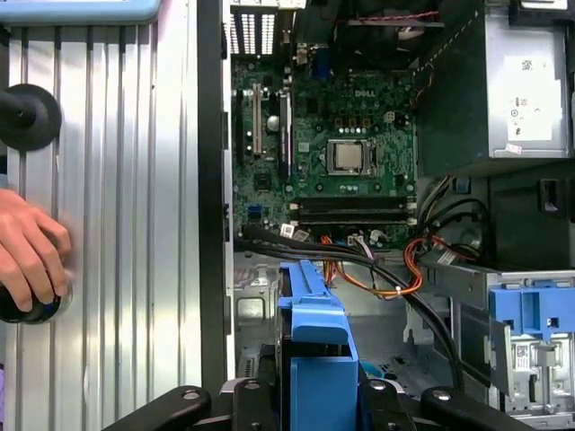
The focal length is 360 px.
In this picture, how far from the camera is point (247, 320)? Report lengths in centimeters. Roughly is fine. The camera is 45 centimeters from point (247, 320).
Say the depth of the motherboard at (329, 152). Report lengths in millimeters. It's roughly 447 millimeters from the lens.
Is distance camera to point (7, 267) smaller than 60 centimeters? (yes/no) yes
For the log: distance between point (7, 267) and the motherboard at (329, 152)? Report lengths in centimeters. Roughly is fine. Roughly 38 centimeters in a straight line.
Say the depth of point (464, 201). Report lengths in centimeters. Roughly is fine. Maybe 43 centimeters.
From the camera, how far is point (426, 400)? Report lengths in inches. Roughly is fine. I'd say 4 inches.
